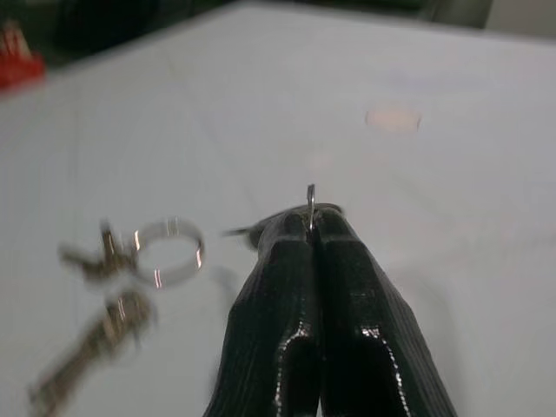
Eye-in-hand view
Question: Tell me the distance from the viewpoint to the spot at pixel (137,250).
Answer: about 20.2 centimetres

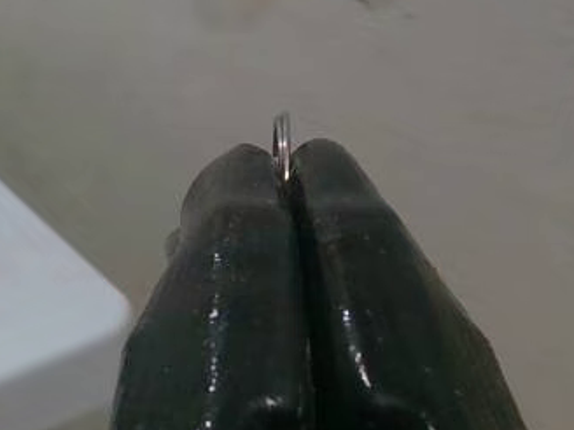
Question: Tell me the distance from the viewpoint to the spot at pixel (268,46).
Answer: about 41.4 centimetres

